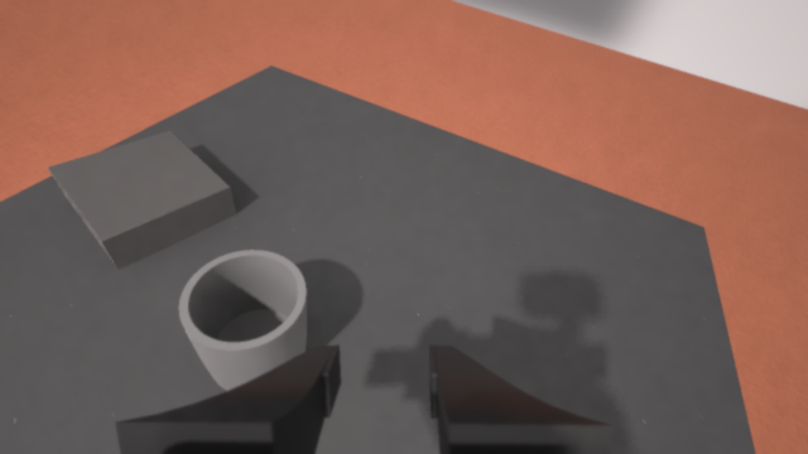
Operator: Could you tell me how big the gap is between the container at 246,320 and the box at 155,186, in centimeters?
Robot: 8.3 centimetres.
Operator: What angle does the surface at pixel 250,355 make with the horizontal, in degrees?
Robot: 89 degrees.
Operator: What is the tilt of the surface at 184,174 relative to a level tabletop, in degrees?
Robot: 0 degrees.
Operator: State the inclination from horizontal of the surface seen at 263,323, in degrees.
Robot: 0 degrees.
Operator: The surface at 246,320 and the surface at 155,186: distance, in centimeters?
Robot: 12.8 centimetres.
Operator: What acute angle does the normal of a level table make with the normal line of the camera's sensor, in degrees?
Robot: 45 degrees.
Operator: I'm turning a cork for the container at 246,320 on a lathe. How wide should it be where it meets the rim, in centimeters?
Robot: 5.3 centimetres.
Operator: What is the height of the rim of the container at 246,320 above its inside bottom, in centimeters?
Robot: 5.5 centimetres.
